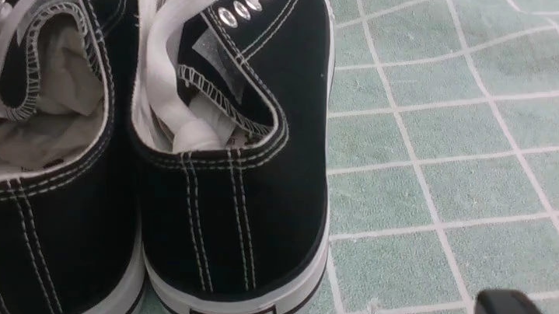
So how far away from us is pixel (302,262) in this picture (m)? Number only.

0.250

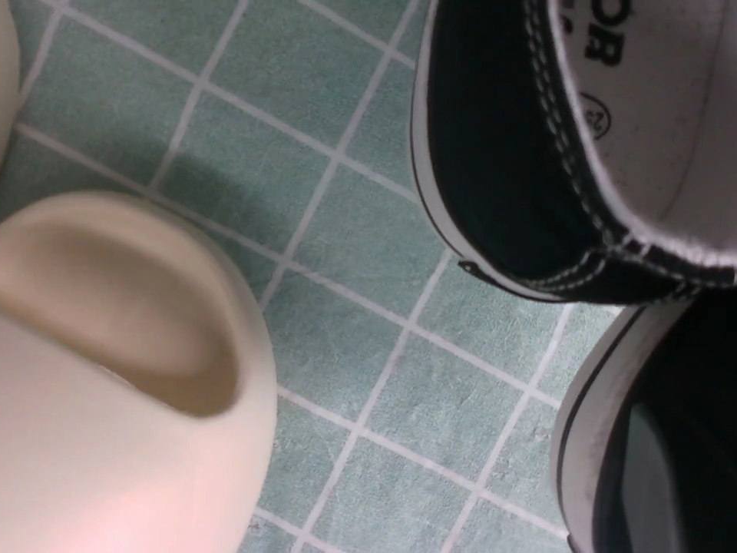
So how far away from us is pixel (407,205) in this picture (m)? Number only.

0.237

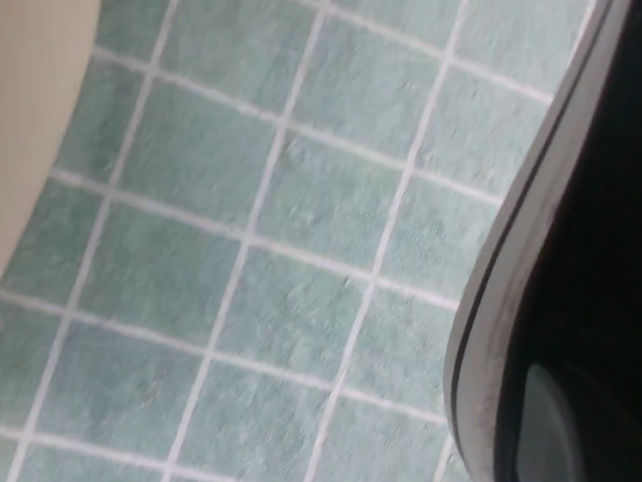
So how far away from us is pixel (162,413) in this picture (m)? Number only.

0.262

